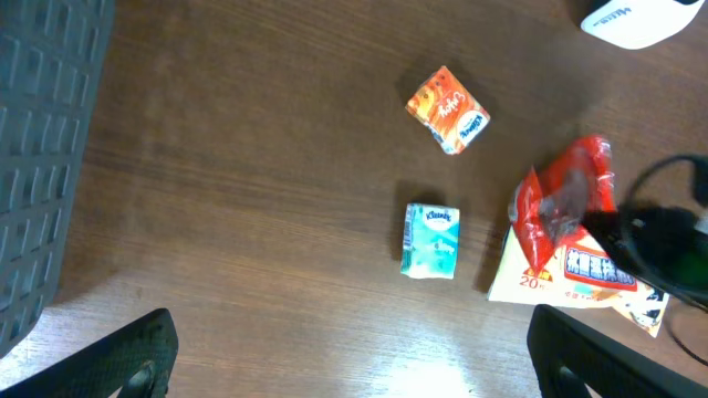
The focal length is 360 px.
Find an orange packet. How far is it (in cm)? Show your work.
Position in the image: (440, 105)
Endpoints: (423, 85), (472, 138)
Span in the image = √((472 - 423)² + (138 - 85)²) = 72 px
Physical span ≈ 7.4 cm
Distance from the camera = focal length · physical span / span in the image = 360 · 7.4 / 72 = 37.0 cm
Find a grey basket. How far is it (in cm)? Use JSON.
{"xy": [55, 32], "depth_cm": 23.7}
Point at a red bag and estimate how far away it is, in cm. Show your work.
Position in the image: (556, 194)
Endpoints: (517, 235), (610, 162)
Span in the image = √((610 - 517)² + (235 - 162)²) = 118 px
Physical span ≈ 12.7 cm
Distance from the camera = focal length · physical span / span in the image = 360 · 12.7 / 118 = 38.7 cm
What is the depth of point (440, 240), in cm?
36.6
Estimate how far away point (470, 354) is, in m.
0.425
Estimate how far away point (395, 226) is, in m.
0.390
